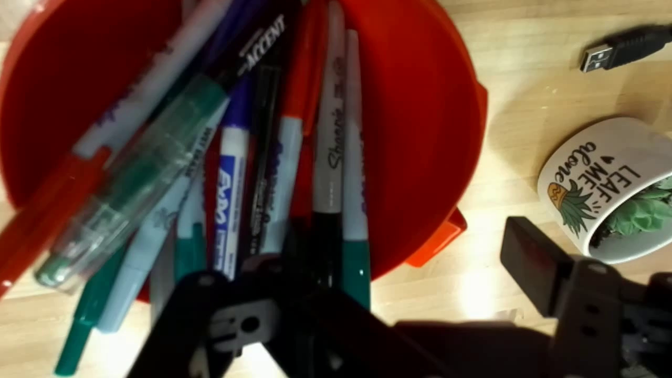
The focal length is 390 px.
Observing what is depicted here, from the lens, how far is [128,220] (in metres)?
0.102

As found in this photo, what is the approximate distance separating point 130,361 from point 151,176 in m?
0.284

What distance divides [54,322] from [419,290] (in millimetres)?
274

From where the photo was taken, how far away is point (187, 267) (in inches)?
5.08

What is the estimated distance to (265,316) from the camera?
0.369ft

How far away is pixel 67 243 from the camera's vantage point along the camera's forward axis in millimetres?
96

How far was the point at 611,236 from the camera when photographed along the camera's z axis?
0.845 feet

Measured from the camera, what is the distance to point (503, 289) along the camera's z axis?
36.3 centimetres

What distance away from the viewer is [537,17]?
0.185 m

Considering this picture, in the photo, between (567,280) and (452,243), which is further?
(452,243)

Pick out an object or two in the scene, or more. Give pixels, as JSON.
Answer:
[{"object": "green-capped marker", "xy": [356, 268]}, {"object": "USB cable", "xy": [625, 48]}, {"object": "grey Sharpie", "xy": [329, 157]}]

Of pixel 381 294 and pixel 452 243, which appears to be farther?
pixel 381 294

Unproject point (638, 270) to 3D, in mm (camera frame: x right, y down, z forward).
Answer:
(306, 83, 391)

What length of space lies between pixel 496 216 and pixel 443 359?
225 millimetres

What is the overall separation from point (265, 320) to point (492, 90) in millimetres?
169

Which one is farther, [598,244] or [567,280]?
[598,244]

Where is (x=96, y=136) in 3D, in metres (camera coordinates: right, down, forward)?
(-0.064, -0.014, 0.102)

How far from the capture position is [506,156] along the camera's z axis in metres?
0.245
